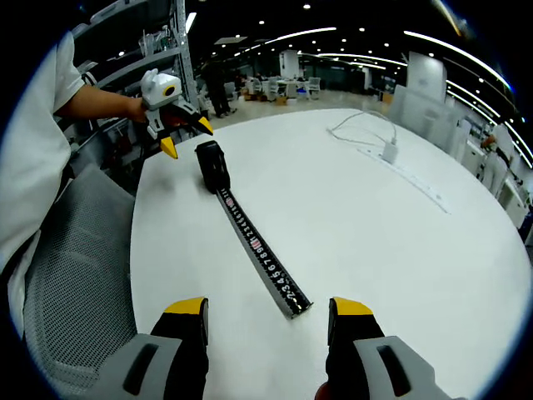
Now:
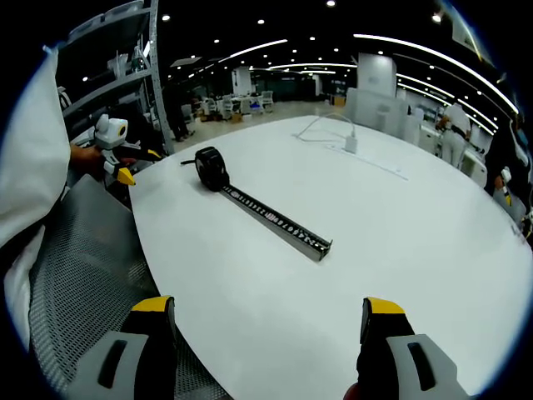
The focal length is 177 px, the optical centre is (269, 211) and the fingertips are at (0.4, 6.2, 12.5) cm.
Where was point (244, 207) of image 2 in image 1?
[233, 222]
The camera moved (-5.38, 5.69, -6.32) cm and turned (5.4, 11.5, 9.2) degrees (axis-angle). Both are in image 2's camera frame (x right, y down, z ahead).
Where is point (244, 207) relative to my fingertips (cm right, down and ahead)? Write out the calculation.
Same point in image 1: (233, 222)
Lens distortion: small
Corrected for the turn = (233, 222) rotated by (-5.4, -11.5, -9.2) degrees = (197, 249)
Shift in x = 197 − 244 = -47 px
Pixels from centre = 197 − 269 = -72 px
Depth = (focal length × move right − pixels from centre × move ahead) ÷ shift = (177 × (-5.38) − (-72) × (-6.32)) ÷ (-47) = (-952.26 − 455.04) ÷ (-47) = -1407.3 ÷ (-47) = 29.9 cm
Right of the camera = (x − centre x) × depth ÷ focal length = (244 − 269) × 29.9 ÷ 177 = -4.2 cm
Down from the camera = (y − centre y) × depth ÷ focal length = (207 − 211) × 29.9 ÷ 177 = -0.7 cm
Offset = (right, down, depth) − fingertips = (-4.2, -0.7, 29.9) − (0.4, 6.2, 12.5) = (-4.6, -6.9, 17.4) cm
Between the fingers? no
